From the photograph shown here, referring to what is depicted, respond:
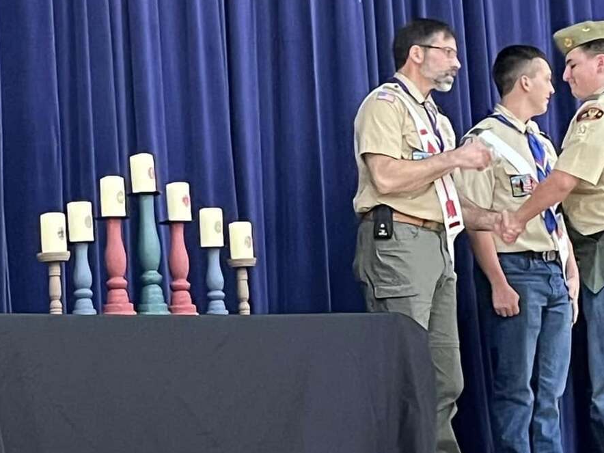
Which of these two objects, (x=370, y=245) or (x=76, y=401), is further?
(x=370, y=245)

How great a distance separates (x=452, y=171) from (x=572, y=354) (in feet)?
4.14

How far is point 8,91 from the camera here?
4713 mm

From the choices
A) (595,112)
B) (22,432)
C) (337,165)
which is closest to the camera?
(22,432)

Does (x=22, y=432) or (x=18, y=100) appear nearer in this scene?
(x=22, y=432)

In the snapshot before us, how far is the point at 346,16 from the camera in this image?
5.38 meters

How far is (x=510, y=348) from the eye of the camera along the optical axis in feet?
16.6

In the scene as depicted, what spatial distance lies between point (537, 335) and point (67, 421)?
6.13 ft

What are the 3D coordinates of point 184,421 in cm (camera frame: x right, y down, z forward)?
(-26, 43, 382)

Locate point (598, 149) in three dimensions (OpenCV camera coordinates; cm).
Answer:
(78, -20, 451)

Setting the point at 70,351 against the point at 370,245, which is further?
the point at 370,245

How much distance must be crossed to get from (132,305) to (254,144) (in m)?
0.71

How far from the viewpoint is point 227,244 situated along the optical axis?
514cm

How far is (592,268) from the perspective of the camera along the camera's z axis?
467 centimetres

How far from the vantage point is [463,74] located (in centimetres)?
567

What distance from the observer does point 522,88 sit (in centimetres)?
511

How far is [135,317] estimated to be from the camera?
380 cm

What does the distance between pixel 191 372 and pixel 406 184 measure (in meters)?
1.06

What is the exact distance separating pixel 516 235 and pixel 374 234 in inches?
16.5

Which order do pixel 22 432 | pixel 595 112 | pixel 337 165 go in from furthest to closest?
pixel 337 165 → pixel 595 112 → pixel 22 432

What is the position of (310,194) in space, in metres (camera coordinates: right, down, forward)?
(0.03, -0.10, 5.24)

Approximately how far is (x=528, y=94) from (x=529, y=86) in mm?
27

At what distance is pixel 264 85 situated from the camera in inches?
207
